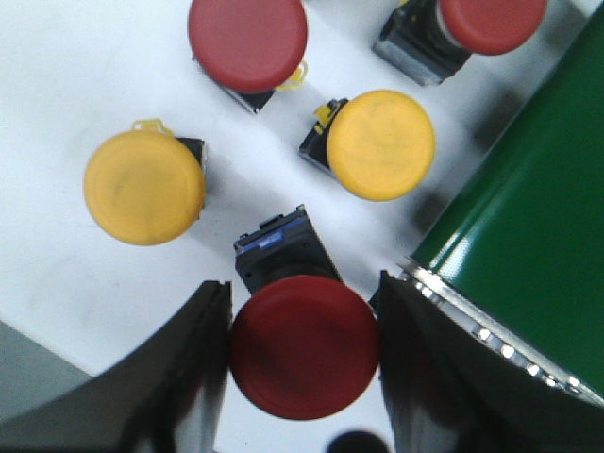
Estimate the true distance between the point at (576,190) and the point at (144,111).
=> 7.4 inches.
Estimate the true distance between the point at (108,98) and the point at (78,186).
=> 1.7 inches.
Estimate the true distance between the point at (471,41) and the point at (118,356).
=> 8.3 inches.
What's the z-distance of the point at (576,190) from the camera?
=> 7.0 inches.
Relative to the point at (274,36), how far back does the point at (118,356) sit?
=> 3.2 inches.
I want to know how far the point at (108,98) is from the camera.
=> 8.5 inches.
